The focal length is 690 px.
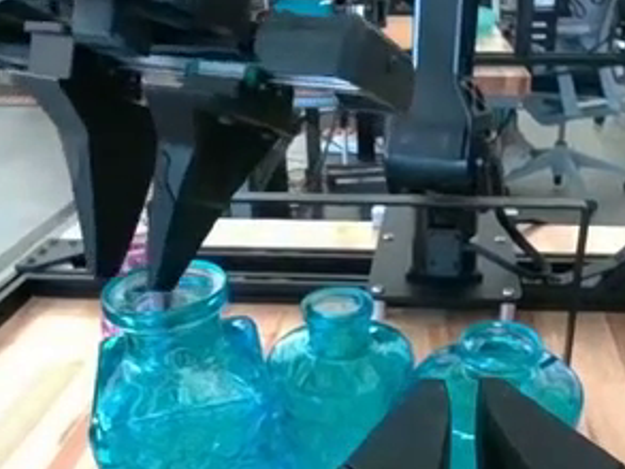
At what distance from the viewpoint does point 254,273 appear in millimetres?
626

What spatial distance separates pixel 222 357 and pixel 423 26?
332 millimetres

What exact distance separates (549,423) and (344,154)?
2928mm

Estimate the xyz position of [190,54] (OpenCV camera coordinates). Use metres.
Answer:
(-0.040, -0.061, 0.248)

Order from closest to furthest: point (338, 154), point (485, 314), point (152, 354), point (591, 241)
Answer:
point (152, 354), point (485, 314), point (591, 241), point (338, 154)

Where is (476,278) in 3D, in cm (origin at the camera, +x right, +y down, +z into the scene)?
(13.8, 3.7, 56.8)

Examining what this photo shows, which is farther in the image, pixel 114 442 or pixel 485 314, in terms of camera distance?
pixel 485 314

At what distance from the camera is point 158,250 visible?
0.843 ft

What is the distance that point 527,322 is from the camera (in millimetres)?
546

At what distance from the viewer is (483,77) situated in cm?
151.1

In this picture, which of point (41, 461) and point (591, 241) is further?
point (591, 241)

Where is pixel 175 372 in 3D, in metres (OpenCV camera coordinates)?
(-0.048, 0.050, 0.255)

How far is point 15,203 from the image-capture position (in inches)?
134.62

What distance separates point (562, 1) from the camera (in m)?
1.90

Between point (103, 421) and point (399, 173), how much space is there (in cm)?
32.4

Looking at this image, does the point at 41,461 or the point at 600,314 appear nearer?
the point at 41,461

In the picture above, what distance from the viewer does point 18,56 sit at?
0.28 m

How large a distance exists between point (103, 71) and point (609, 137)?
3952 millimetres

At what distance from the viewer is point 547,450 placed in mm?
74

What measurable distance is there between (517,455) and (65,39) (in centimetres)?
23.6

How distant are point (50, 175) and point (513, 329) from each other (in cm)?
376.5

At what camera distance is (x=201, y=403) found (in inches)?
9.97

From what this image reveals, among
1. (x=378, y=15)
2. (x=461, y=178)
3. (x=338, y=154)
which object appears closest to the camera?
(x=461, y=178)
